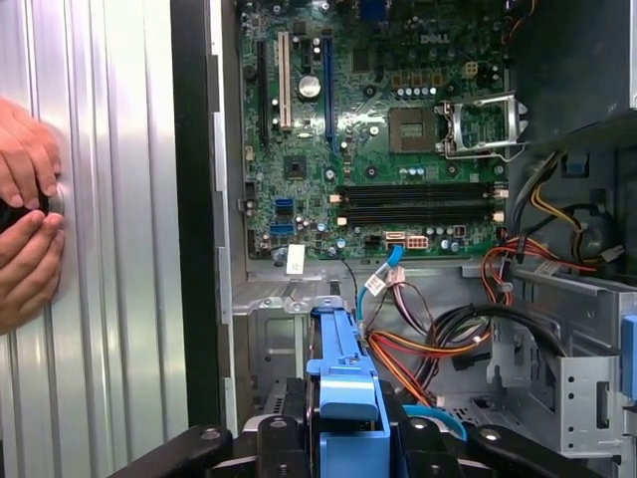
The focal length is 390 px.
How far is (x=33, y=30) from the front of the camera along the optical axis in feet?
1.280

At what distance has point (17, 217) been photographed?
0.359 meters

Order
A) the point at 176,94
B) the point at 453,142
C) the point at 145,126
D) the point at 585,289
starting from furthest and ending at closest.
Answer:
the point at 145,126, the point at 453,142, the point at 585,289, the point at 176,94

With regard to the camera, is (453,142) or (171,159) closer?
(453,142)

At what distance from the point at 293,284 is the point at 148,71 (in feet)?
0.849

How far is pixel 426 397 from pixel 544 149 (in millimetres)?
237

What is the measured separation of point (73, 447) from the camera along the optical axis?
410 mm

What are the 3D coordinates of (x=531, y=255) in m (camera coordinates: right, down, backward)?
(0.181, 0.009, -0.331)

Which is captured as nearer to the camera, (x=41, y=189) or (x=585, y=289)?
(x=585, y=289)

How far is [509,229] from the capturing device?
1.183ft

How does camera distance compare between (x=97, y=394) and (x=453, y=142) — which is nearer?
(x=453, y=142)

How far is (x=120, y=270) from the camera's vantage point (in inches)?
15.79

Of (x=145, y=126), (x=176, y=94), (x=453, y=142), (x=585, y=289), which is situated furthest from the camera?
(x=145, y=126)

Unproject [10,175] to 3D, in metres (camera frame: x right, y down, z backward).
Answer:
(-0.277, -0.062, -0.350)

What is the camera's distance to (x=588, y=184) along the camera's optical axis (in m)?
0.371

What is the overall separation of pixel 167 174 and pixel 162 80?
3.71 inches

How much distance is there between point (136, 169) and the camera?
1.298ft

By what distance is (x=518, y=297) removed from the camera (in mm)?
341

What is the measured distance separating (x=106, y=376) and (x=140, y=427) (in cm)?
6.4

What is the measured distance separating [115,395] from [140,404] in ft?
0.090

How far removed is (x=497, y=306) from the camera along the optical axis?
321 millimetres

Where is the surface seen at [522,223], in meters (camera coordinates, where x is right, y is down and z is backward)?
(0.194, -0.020, -0.374)

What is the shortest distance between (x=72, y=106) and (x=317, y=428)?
0.418 metres
